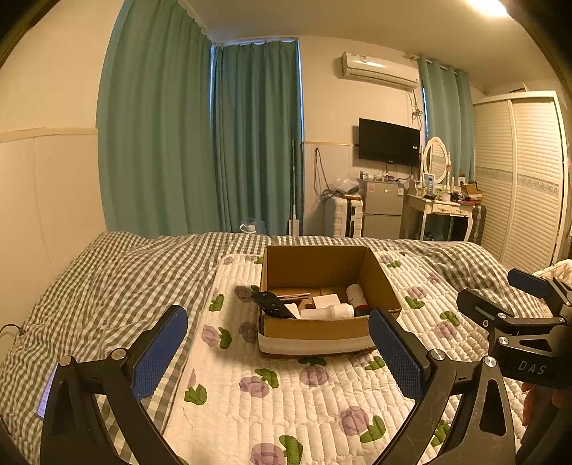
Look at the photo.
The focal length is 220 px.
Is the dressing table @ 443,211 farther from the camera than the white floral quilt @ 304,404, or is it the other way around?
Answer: the dressing table
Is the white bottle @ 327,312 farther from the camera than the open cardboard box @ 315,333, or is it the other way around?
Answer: the white bottle
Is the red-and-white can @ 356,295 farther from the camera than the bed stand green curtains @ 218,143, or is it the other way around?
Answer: the bed stand green curtains
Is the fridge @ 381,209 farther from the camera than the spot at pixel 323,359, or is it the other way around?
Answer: the fridge @ 381,209
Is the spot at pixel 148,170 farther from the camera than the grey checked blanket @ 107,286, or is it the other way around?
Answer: the spot at pixel 148,170
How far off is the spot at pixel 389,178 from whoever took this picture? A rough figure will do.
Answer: 71 in
